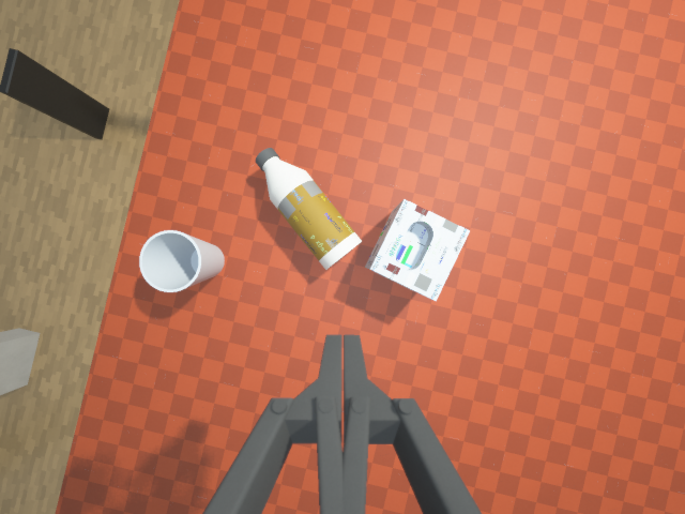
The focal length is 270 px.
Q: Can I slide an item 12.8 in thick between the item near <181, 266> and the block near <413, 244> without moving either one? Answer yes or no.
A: No
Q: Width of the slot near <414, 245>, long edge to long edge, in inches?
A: 1.2 in
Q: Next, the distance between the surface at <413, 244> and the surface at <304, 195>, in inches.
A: 5.8 in
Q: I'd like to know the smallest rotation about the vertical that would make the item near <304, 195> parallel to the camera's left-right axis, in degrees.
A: 51 degrees
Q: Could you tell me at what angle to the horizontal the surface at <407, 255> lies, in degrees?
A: 0 degrees
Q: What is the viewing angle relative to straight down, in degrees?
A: 1 degree
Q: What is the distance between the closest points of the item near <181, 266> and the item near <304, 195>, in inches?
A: 3.9 in
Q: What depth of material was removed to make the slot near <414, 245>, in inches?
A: 0.8 in
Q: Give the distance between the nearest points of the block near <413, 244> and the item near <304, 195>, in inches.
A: 0.8 in
